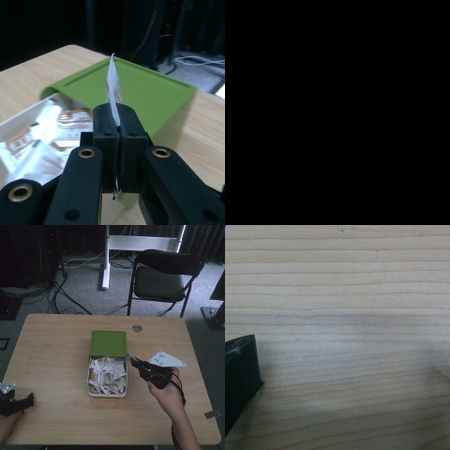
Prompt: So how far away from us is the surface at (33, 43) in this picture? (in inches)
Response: approximately 42.2 inches

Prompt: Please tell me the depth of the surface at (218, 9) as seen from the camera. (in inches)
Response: approximately 73.2 inches

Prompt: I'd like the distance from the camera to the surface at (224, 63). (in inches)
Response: approximately 77.0 inches

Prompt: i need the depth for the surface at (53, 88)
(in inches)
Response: approximately 9.8 inches

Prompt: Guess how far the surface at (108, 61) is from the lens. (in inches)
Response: approximately 12.5 inches

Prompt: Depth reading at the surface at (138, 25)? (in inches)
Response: approximately 60.7 inches

